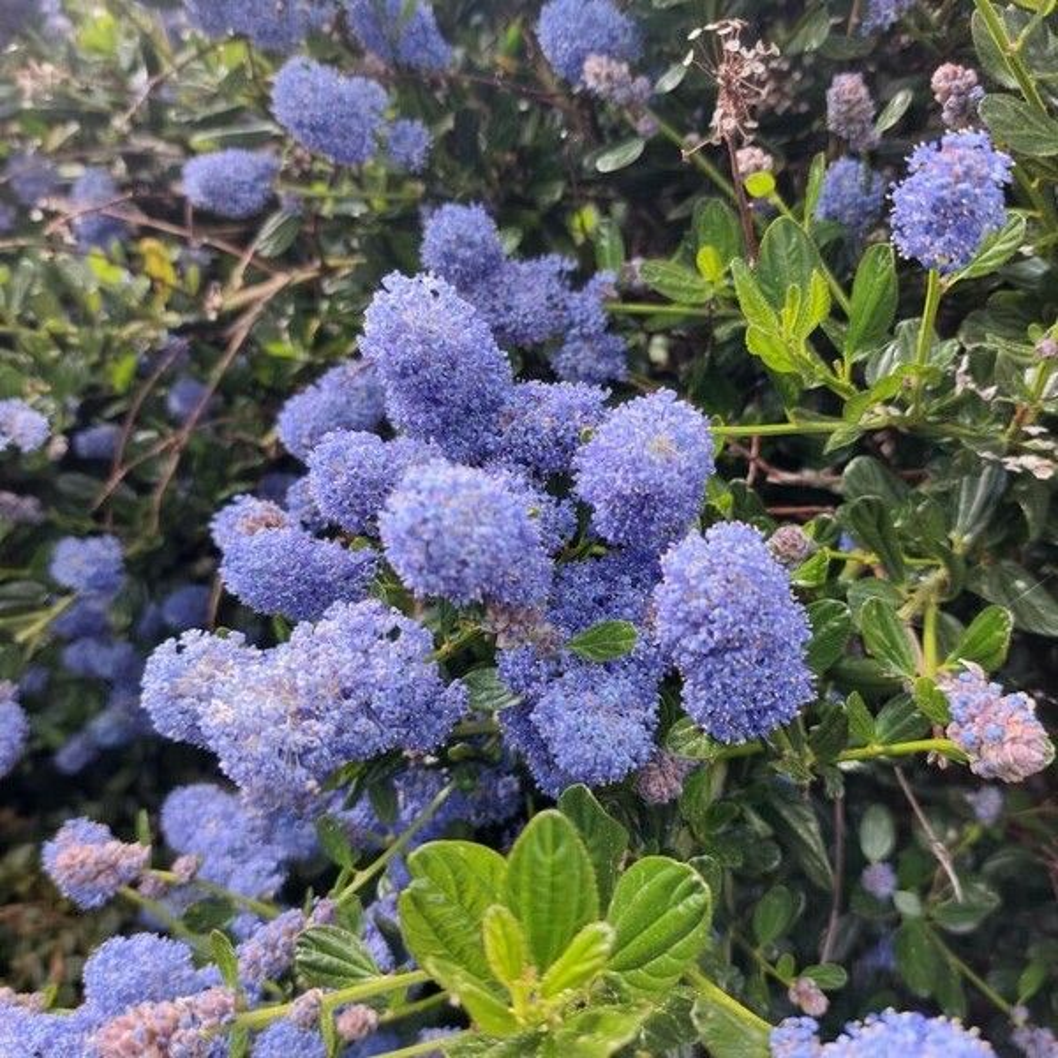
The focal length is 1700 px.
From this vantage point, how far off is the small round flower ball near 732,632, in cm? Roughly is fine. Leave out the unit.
29
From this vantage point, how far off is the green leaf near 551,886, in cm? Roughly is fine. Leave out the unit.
27
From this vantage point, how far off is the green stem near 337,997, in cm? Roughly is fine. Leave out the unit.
31
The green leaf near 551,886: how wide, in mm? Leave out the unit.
14
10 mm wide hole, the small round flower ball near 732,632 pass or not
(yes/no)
No
